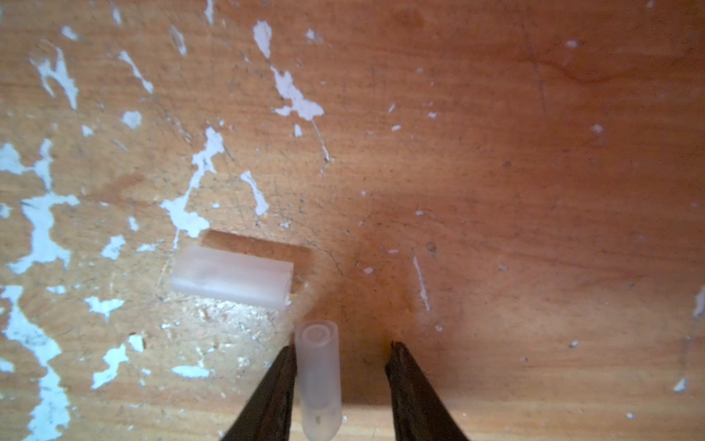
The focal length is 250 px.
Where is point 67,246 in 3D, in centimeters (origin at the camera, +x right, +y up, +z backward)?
(-10.6, -0.9, -8.8)

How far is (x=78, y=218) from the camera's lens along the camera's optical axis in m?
0.09

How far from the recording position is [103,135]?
0.08m

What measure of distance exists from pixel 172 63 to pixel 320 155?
2.19 inches

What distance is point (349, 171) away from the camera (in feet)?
0.28

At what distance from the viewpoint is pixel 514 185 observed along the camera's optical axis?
89 mm

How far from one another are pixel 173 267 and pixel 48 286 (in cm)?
5.0

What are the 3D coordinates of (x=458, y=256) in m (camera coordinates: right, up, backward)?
(0.038, -0.012, -0.093)

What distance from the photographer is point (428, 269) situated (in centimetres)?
9.4

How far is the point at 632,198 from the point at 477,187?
0.05 m

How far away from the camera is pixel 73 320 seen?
0.307 feet

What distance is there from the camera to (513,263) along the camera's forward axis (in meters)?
0.09

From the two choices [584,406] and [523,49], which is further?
[584,406]

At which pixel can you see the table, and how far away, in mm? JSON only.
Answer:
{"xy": [536, 153], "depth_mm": 87}

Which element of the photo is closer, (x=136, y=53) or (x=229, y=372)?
(x=136, y=53)

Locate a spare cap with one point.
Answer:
[232,278]

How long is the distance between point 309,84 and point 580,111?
90 millimetres

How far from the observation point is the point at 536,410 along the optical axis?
0.346 feet
